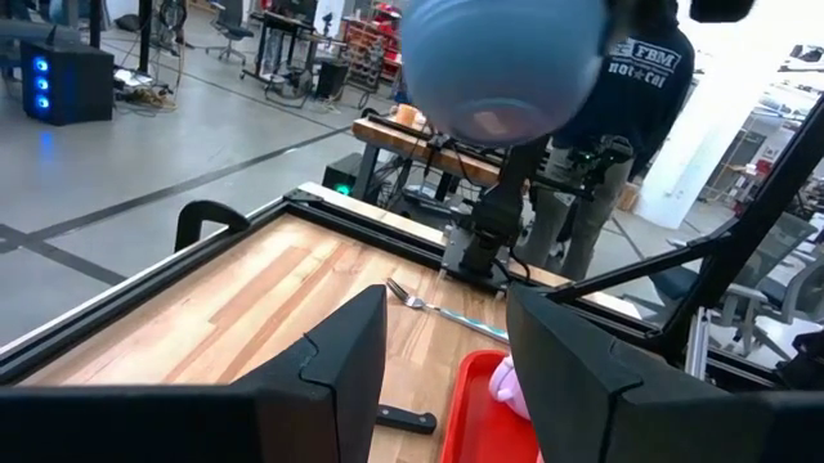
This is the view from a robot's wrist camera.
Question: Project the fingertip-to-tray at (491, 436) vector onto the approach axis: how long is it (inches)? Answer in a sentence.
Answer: Along the tool axis, the tray sits beyond the tool tip by 9.8 in.

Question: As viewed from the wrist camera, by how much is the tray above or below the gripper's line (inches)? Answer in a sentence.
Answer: Seen from the wrist camera, the tray sits off the gripper axis vertically, at 11.8 in down.

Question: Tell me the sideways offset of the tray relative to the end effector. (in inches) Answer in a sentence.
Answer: The left/right displacement of the tray relative to the tool tip is 2.8 in to the right.

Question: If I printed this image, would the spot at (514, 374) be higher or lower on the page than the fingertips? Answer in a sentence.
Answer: In the image, the spot at (514, 374) appears lower than the fingertips.

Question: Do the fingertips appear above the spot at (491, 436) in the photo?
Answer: Yes.

